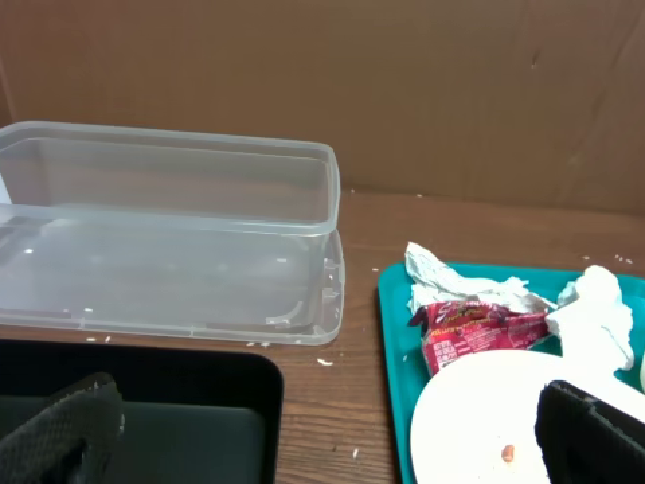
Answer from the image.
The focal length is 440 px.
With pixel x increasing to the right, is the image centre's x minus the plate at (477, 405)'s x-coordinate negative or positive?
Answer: Negative.
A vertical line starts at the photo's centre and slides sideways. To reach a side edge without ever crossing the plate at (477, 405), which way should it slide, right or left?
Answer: Left.
